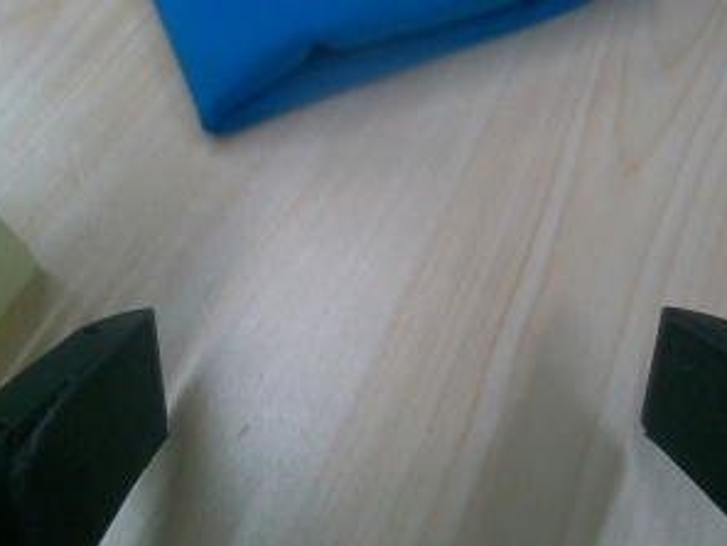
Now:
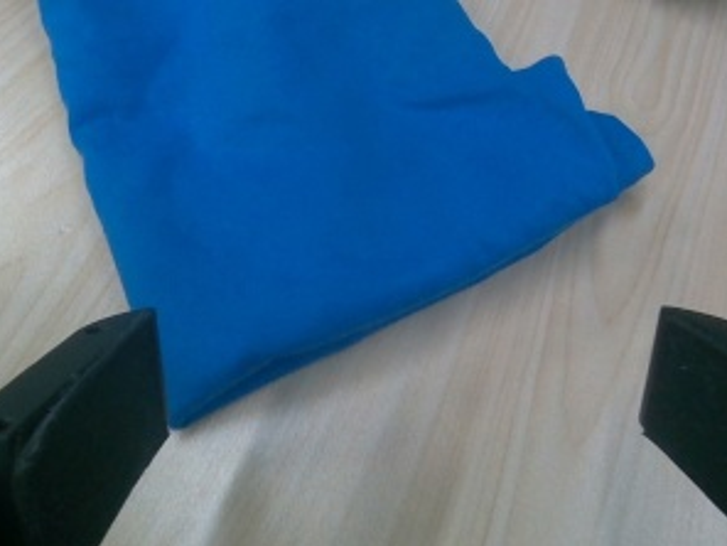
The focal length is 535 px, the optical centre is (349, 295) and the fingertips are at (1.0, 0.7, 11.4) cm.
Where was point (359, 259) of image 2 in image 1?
out of view
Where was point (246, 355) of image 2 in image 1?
[283, 45]
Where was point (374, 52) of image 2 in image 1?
out of view
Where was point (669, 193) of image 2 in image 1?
out of view
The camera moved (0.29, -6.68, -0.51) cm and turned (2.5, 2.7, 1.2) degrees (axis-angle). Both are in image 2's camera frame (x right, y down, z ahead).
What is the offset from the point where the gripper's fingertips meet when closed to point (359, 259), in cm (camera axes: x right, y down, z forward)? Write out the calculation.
Same point in image 1: out of view, so can't triangulate
Estimated depth ≈ 14.2 cm
Right of the camera = (x - centre x) · depth / focal length = (359 - 349) · 14.2 / 535 = 0.3 cm
Down from the camera = (y - centre y) · depth / focal length = (259 - 295) · 14.2 / 535 = -1.0 cm
From the fingertips = (right, down, depth) - fingertips = (0.3, -1.0, 14.2) - (1.0, 0.7, 11.4) = (-0.7, -1.7, 2.8) cm
Between the fingers? no
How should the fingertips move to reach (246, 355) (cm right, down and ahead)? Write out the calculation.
Same point in image 1: (283, 45)
Lens distortion: small
With the camera's turn undone = (283, 45) rotated by (-2.5, -2.7, -1.2) degrees = (254, 73)
Parallax in y = 73 - 355 = -282 px
Pixels from centre = 73 - 295 = -222 px
Depth = (focal length · move down - pixels from centre · move ahead) / parallax = (535 · (-6.68) - (-222) · (-0.51)) / (-282) = (-3573.8 - 113.22) / (-282) = -3687.02 / (-282) = 13.1 cm
Right of the camera = (x - centre x) · depth / focal length = (246 - 349) · 13.1 / 535 = -2.5 cm
Down from the camera = (y - centre y) · depth / focal length = (355 - 295) · 13.1 / 535 = 1.5 cm
From the fingertips = (right, down, depth) - fingertips = (-2.5, 1.5, 13.1) - (1.0, 0.7, 11.4) = (-3.5, 0.8, 1.7) cm
Between the fingers? maybe
